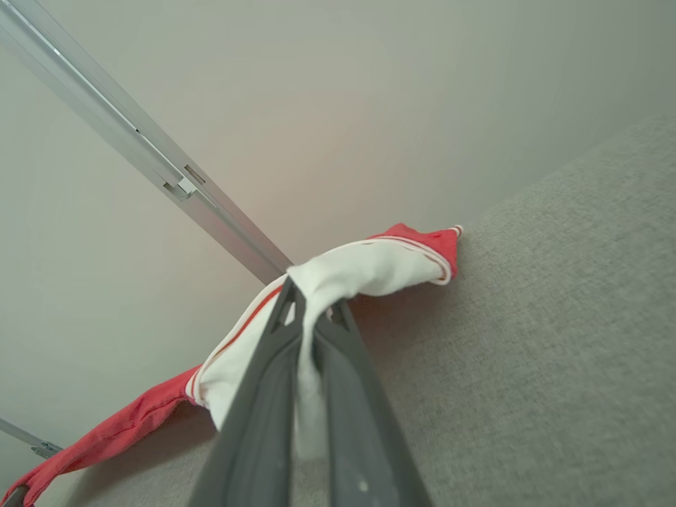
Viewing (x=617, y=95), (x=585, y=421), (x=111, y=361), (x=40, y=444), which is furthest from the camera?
(x=40, y=444)

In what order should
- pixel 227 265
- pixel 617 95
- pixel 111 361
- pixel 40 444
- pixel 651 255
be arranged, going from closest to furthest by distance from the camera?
pixel 651 255, pixel 617 95, pixel 227 265, pixel 111 361, pixel 40 444

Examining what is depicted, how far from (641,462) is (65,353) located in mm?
953

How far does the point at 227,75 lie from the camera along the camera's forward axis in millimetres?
428

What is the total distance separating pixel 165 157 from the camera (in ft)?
1.594

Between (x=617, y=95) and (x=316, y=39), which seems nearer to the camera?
(x=316, y=39)

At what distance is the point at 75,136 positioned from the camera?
1.516ft

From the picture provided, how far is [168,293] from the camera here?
632mm

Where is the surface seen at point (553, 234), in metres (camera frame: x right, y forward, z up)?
(0.115, 0.199, 0.010)

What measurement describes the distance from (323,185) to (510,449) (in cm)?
42.9

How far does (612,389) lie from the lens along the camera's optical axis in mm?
129

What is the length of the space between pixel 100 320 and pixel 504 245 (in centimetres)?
75.4

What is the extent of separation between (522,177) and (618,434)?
45.8cm

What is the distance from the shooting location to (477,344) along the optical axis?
6.82 inches

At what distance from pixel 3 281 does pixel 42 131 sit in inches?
14.04

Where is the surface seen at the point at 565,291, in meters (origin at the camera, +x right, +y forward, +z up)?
(0.102, 0.168, -0.017)

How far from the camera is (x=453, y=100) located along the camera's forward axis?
45.3cm

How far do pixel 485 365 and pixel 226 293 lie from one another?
54.6cm

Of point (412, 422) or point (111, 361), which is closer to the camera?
point (412, 422)

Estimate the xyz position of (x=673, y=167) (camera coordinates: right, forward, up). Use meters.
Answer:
(0.166, 0.184, 0.042)

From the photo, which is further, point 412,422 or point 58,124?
point 58,124

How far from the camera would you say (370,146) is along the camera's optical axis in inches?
19.05

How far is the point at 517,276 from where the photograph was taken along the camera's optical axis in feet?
0.627
